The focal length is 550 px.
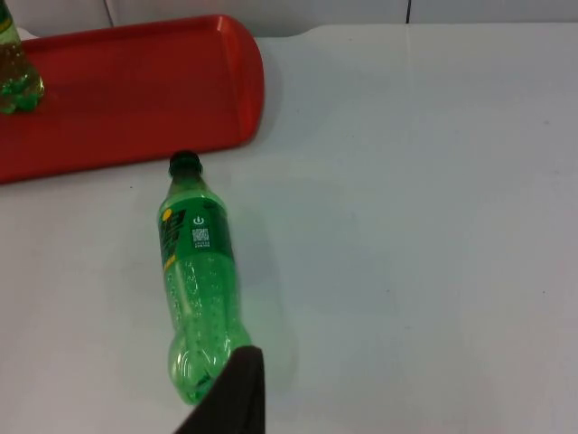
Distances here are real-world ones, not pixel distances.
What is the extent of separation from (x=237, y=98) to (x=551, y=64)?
367mm

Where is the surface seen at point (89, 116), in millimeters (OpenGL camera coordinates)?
(-223, 131, -625)

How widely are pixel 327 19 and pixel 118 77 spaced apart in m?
0.277

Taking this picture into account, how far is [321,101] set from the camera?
62.8 centimetres

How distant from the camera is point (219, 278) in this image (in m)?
0.414

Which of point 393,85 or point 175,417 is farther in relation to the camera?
point 393,85

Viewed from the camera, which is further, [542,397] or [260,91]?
[260,91]

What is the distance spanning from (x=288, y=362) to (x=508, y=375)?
0.537 ft

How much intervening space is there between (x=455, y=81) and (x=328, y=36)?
0.178 meters

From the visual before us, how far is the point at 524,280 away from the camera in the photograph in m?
0.462

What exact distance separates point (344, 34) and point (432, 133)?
213mm

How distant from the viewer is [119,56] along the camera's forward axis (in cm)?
69.7

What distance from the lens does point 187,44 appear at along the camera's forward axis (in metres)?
0.706

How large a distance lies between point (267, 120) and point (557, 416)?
0.398 meters

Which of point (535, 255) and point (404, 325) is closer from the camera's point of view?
point (404, 325)

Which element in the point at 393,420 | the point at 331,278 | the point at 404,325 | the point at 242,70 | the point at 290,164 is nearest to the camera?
the point at 393,420

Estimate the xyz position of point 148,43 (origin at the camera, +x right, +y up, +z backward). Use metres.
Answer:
(-0.179, 0.243, -0.713)

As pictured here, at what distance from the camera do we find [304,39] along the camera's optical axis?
2.336 feet

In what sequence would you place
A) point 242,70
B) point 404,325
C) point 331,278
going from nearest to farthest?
1. point 404,325
2. point 331,278
3. point 242,70

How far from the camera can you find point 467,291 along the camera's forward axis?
458 mm

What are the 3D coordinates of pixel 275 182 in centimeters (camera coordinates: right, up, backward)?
(-1.3, 5.1, -55.1)

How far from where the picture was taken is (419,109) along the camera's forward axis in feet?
1.999

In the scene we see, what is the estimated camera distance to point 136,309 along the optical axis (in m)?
0.464
